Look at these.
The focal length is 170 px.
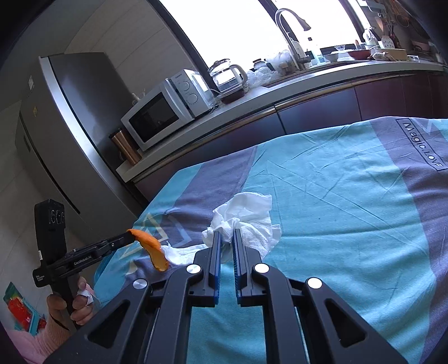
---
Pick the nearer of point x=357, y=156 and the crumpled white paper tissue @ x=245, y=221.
crumpled white paper tissue @ x=245, y=221
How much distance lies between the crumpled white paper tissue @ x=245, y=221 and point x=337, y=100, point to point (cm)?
61.0
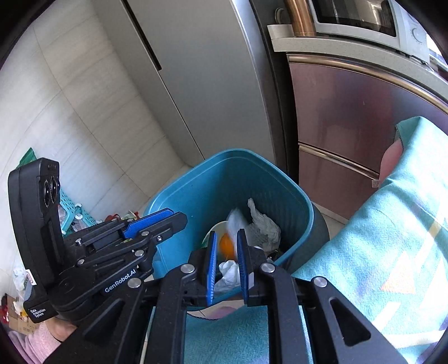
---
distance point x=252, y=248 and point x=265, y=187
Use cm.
17.1
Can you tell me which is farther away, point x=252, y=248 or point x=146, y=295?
point x=252, y=248
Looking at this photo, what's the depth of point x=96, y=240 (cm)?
12.8
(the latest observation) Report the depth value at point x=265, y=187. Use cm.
25.7
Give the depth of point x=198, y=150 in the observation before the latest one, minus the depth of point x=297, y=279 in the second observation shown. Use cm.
56.9
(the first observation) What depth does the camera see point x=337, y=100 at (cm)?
45.4
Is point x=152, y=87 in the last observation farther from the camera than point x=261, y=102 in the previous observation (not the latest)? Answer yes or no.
Yes.
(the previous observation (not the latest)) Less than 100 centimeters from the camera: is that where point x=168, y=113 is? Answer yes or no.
Yes.
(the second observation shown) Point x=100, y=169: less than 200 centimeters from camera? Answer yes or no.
Yes.
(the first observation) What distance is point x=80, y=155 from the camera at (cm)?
57.9
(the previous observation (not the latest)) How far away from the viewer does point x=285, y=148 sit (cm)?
31.4
